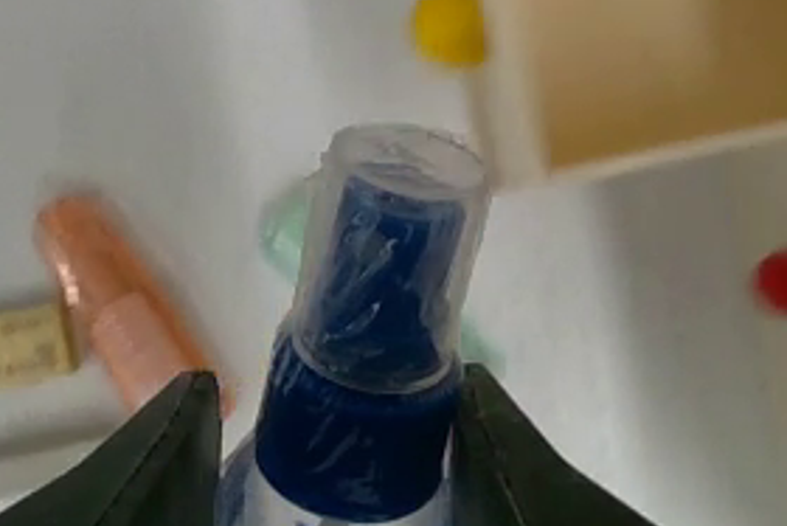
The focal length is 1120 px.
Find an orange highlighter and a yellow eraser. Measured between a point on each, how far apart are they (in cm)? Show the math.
Orange highlighter: at (125, 310), depth ≈ 33.1 cm
Yellow eraser: at (18, 347), depth ≈ 33.1 cm
Difference in the image plane ≈ 3.4 cm
Depth difference = 33.1 − 33.1 = 0.0 cm
Distance = √(difference in the image plane² + depth difference²) = √(3.4² + 0.0²) = 3.4 cm
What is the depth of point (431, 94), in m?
0.34
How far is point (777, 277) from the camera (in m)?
0.30
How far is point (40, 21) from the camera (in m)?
0.34
